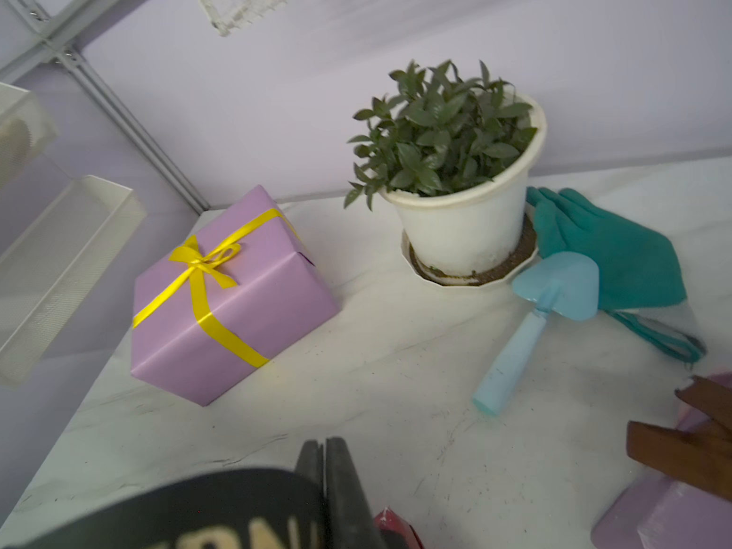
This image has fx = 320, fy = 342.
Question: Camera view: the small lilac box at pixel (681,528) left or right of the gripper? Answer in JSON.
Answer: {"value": "right"}

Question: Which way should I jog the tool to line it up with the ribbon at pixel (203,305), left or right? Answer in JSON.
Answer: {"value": "left"}

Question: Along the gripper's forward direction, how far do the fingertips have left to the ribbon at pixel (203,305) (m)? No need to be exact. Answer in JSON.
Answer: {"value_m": 0.25}

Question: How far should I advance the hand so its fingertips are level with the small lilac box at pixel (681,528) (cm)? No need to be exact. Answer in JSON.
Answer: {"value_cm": 4}

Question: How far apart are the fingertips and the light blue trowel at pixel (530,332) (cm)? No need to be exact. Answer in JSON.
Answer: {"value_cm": 29}

